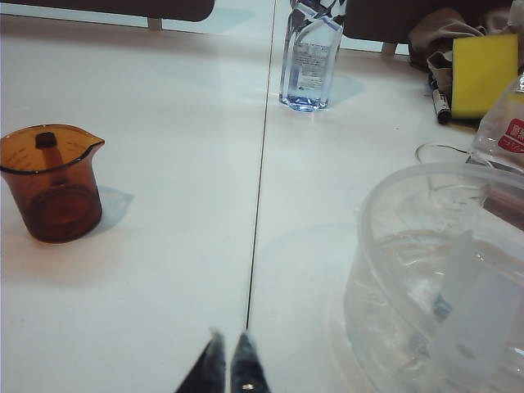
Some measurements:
(1) Need depth of the amber cup near (51, 184) from the camera. Reply in plain English.
Solution: The distance between the lens and the amber cup near (51, 184) is 9.0 in.
(2) To center the gripper on the amber cup near (51, 184), go left or right? Reply in plain English.
Solution: Relative to the gripper, the amber cup near (51, 184) is on the left.
